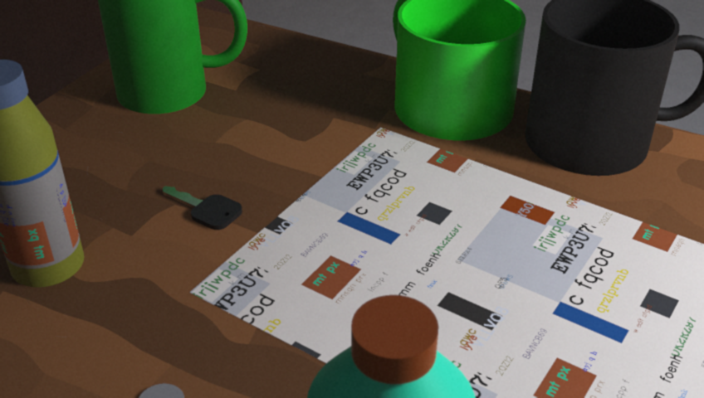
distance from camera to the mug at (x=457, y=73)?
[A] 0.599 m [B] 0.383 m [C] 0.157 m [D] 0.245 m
A
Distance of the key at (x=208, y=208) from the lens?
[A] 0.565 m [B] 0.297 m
A
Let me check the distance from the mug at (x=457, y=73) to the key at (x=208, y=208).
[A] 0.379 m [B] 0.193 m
B
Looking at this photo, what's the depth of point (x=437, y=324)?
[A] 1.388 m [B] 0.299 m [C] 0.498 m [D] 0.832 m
B
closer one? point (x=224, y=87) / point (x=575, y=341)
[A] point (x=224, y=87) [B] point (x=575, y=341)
B
